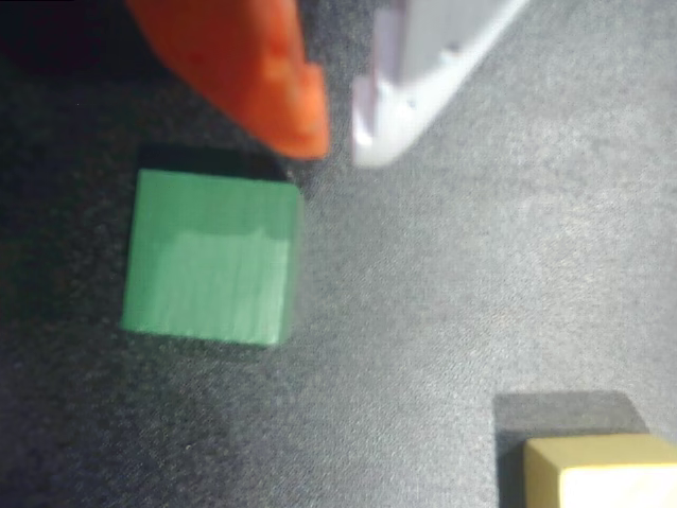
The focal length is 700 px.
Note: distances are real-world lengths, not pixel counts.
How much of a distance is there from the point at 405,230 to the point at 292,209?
3.4 centimetres

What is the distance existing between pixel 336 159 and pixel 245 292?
43 millimetres

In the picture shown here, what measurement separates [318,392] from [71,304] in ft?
0.197

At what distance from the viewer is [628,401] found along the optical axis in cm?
15.2

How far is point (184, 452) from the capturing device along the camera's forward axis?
15.6 centimetres

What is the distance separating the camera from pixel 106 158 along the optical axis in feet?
0.525

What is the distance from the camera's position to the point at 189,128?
160 mm

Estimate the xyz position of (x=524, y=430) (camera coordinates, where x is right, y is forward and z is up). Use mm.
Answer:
(42, 153, -40)

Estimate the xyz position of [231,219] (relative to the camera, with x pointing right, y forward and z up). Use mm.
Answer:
(-20, 131, 7)

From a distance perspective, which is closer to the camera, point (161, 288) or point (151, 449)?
point (161, 288)

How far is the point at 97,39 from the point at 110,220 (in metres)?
0.043

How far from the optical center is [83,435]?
0.157 metres

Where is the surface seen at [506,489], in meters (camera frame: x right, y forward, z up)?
(0.038, 0.152, -0.053)

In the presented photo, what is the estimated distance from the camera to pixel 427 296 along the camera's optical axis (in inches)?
6.12

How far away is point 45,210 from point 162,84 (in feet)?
0.132

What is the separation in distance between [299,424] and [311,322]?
0.075 feet

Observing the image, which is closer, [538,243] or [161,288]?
[161,288]

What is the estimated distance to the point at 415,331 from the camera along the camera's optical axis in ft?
0.509

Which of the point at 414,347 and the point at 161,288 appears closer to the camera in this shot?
the point at 161,288

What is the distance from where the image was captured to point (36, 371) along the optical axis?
0.158m

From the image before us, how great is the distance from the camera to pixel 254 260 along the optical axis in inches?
5.13
